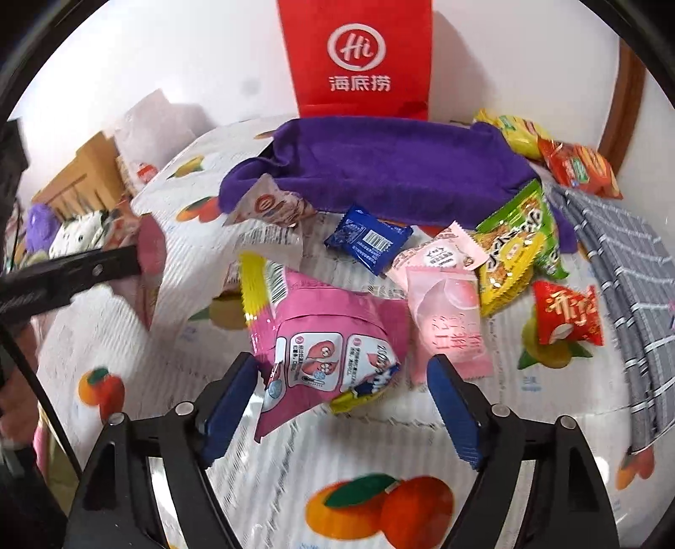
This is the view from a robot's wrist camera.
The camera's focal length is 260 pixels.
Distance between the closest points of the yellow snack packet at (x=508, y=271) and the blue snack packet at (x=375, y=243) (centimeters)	5.3 centimetres
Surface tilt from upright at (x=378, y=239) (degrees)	83 degrees
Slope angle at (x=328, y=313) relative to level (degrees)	12 degrees
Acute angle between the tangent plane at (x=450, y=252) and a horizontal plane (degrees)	5 degrees
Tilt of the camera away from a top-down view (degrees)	39 degrees
